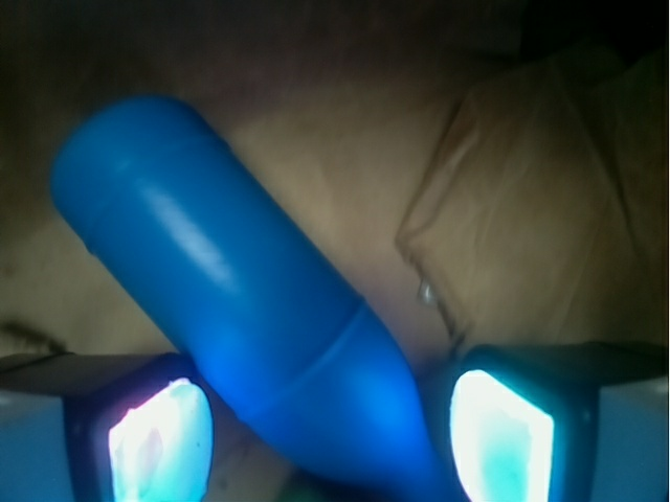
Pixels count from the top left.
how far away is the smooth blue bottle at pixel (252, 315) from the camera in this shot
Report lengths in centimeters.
6.5
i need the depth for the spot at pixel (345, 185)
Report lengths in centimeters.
8.8
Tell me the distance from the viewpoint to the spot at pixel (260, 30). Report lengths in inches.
3.2
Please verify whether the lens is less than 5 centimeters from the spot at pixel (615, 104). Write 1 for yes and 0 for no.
0
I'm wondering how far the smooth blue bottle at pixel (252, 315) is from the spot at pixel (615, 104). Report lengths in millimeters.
97
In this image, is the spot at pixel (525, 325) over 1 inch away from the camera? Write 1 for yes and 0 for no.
1
